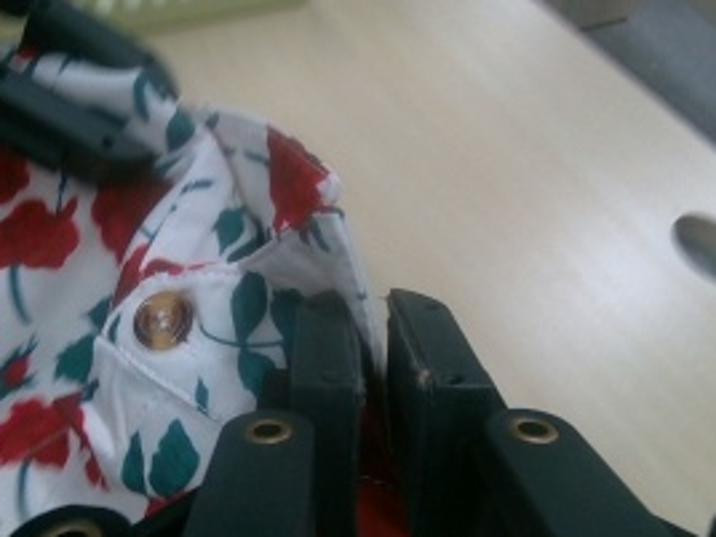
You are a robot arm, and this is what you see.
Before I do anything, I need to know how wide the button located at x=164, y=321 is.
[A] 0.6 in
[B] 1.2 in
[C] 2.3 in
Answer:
A
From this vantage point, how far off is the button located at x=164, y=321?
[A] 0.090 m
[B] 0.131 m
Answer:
B
